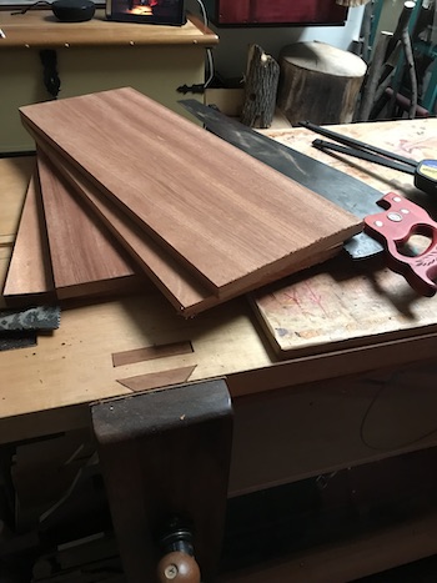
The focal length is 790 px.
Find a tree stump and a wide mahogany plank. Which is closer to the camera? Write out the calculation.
Tree stump: pixel (319, 83), depth ≈ 204.2 cm
Wide mahogany plank: pixel (192, 187), depth ≈ 107.0 cm
Comparison: 107.0 < 204.2
Closer: wide mahogany plank
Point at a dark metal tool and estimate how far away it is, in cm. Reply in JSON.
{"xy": [297, 172], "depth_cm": 118.5}
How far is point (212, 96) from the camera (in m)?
2.161
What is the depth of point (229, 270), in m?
0.952
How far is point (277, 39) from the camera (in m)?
2.347
